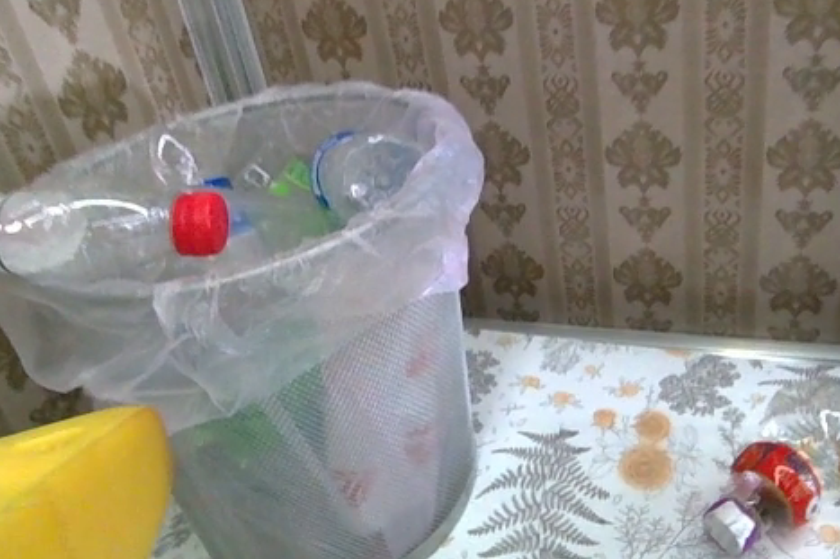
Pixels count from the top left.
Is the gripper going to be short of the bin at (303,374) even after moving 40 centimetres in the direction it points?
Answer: Nope.
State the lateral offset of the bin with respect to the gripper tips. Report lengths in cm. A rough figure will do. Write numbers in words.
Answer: Left eleven centimetres.
